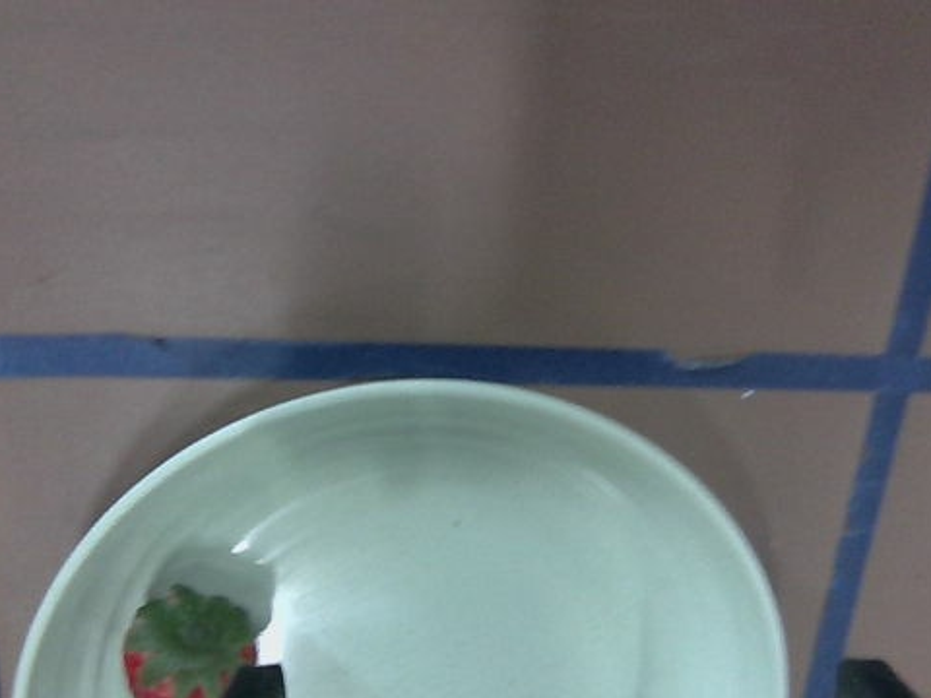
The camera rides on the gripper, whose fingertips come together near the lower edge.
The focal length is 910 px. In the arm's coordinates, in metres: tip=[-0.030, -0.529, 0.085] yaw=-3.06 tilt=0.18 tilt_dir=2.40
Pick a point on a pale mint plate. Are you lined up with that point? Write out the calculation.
Pale mint plate: at (536, 669)
Going straight down, the gripper lands at: (506, 515)
Offset right in the picture ≈ 0.008 m
Offset up in the picture ≈ -0.048 m
Picture right, in the arm's axes = (cos(yaw), sin(yaw)) = (cos(-3.06), sin(-3.06)) = (-0.997, -0.082)
Picture up, in the arm's axes = (-sin(yaw), cos(yaw)) = (0.082, -0.997)
Move = offset right · picture right + offset up · picture up = 0.008 · (-0.997, -0.082) + (-0.048) · (0.082, -0.997) = (-0.012, 0.047) m
Goal = tip + move = (-0.030, -0.529) + (-0.012, 0.047) = (-0.042, -0.482) m
Length of the move = √((-0.012)² + 0.047²) = 0.049 m
Lined up (within 0.02 m)? 0.049 ≥ 0.02, so no
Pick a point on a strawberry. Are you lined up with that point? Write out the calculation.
Strawberry: at (187, 640)
Going straight down, the gripper lands at: (506, 515)
Offset right in the picture ≈ -0.078 m
Offset up in the picture ≈ -0.019 m
Picture right, in the arm's axes = (cos(yaw), sin(yaw)) = (cos(-3.06), sin(-3.06)) = (-0.997, -0.082)
Picture up, in the arm's axes = (-sin(yaw), cos(yaw)) = (0.082, -0.997)
Move = offset right · picture right + offset up · picture up = -0.078 · (-0.997, -0.082) + (-0.019) · (0.082, -0.997) = (0.076, 0.025) m
Goal = tip + move = (-0.030, -0.529) + (0.076, 0.025) = (0.046, -0.504) m
Length of the move = √(0.076² + 0.025²) = 0.080 m
Lined up (within 0.02 m)? 0.080 ≥ 0.02, so no
